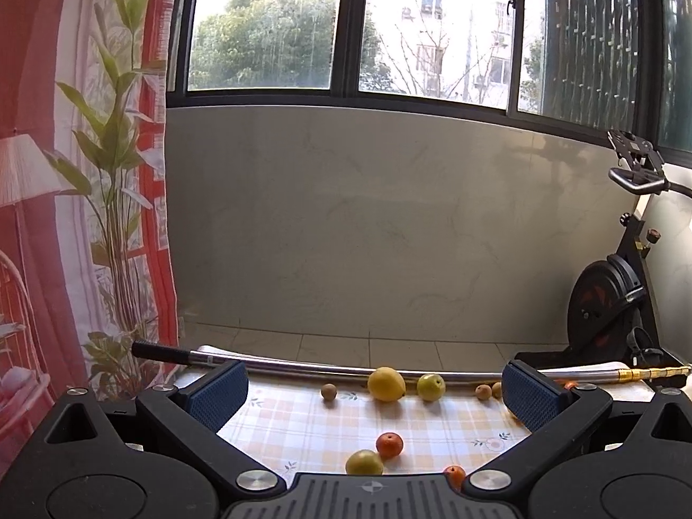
Depth to the dimpled yellow citrus at pixel 385,381, please. Roughly is fine.
0.61 m
How much jaw opening does the dimpled yellow citrus at pixel 385,381 require? Roughly is fine.
0.06 m
How far away from the viewer does the exercise bike sit? Roughly is fine.
1.27 m
